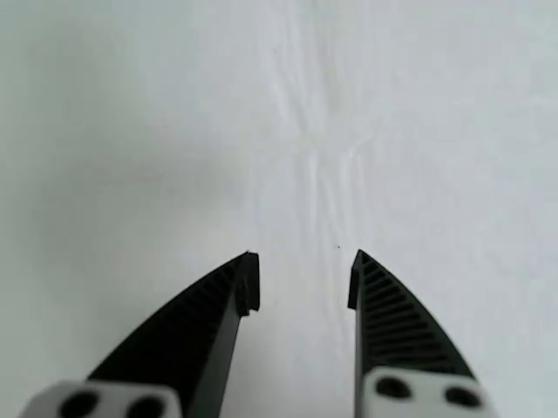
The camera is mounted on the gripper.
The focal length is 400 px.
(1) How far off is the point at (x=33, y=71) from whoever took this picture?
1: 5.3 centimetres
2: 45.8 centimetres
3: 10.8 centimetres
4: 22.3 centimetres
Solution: 4
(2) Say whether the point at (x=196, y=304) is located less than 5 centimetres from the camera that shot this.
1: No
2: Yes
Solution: 1
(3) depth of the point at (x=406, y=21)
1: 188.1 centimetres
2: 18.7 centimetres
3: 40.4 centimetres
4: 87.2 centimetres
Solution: 2
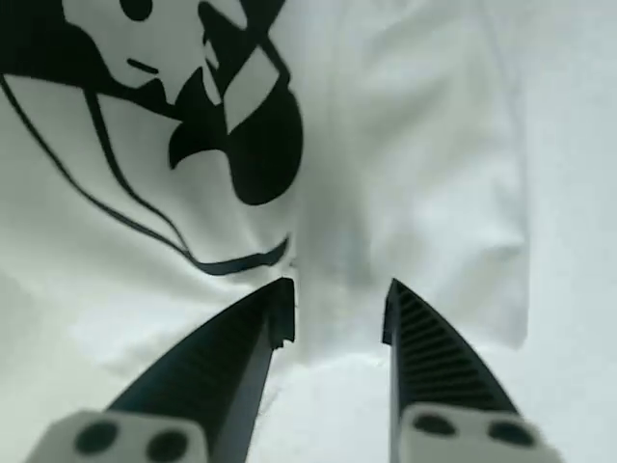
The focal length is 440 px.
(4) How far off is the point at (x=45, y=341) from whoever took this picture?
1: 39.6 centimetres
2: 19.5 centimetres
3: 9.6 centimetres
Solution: 2
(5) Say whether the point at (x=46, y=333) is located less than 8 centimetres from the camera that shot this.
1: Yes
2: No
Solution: 2
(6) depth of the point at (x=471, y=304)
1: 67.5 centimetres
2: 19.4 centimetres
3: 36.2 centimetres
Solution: 2
